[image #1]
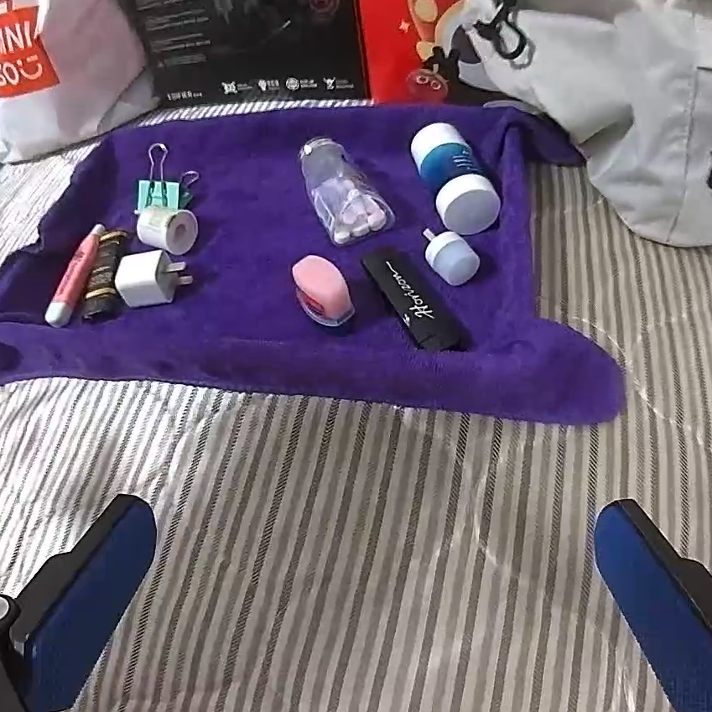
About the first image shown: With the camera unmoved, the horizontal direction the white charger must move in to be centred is right.
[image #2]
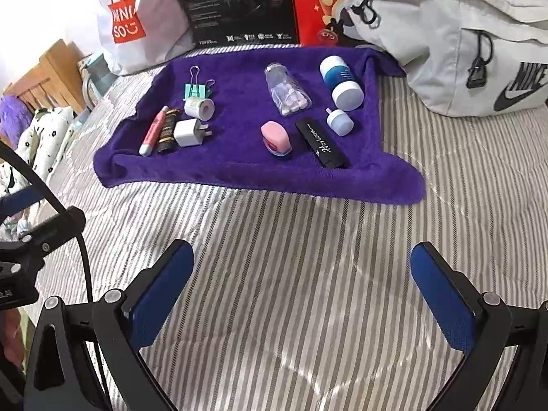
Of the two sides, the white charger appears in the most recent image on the left.
